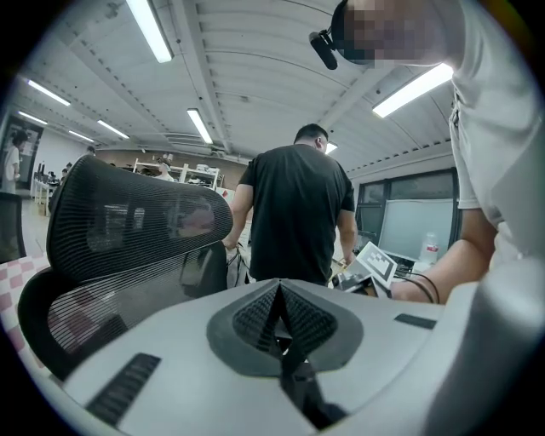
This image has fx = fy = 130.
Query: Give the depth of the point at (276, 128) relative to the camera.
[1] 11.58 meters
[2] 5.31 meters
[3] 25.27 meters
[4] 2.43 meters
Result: 4
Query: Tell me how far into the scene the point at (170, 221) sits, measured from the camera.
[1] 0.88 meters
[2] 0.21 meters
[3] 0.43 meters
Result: 2
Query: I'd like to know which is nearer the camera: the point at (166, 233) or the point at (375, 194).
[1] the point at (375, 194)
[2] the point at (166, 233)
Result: 2
